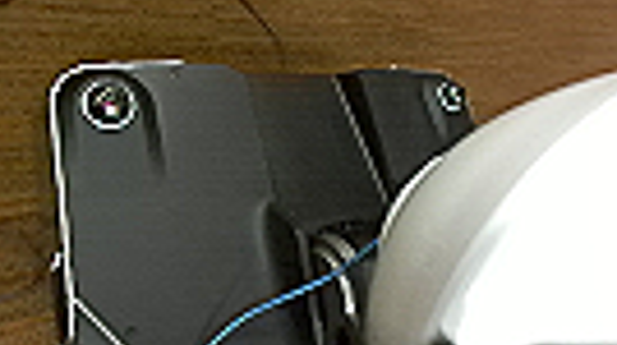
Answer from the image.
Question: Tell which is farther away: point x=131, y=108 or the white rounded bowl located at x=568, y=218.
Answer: point x=131, y=108

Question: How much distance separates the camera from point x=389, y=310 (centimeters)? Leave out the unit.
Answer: 14.1

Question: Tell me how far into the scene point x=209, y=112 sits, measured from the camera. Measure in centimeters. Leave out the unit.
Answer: 50.3

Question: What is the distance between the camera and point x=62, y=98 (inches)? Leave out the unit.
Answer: 16.9

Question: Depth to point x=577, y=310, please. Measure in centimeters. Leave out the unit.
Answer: 14.1

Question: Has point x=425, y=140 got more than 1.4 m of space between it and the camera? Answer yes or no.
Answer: No.

